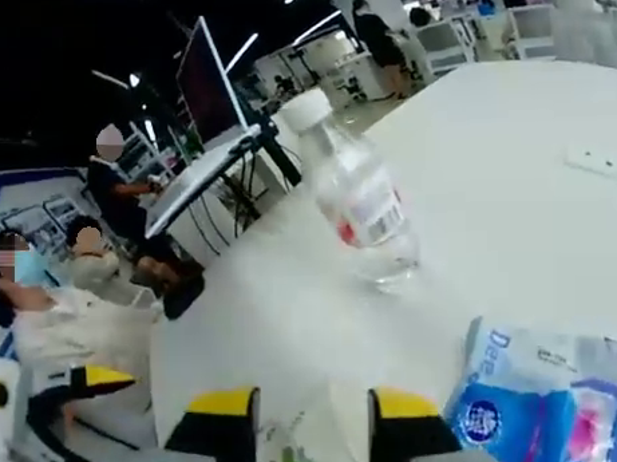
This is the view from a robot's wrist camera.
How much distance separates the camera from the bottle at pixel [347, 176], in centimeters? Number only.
17.3
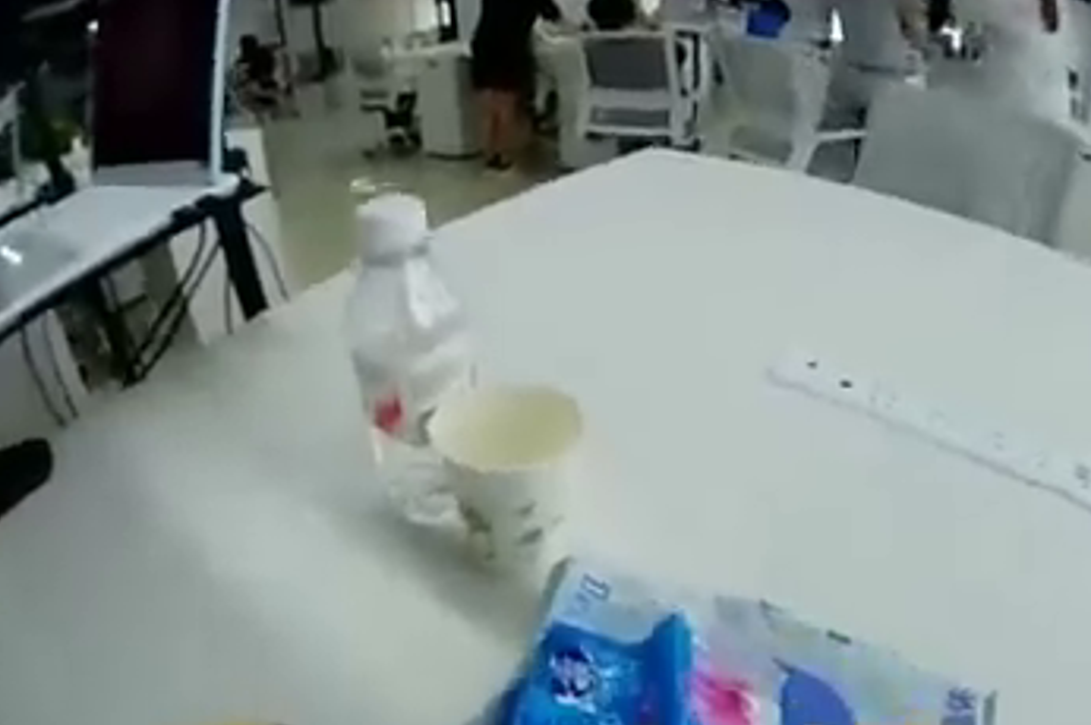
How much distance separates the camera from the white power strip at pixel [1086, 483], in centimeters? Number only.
34.6
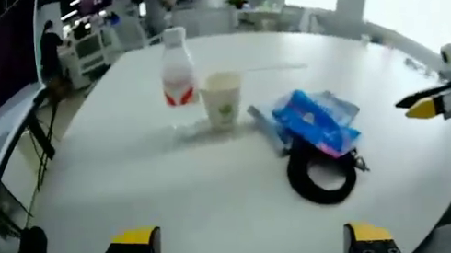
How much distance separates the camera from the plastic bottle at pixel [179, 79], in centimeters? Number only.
25.3
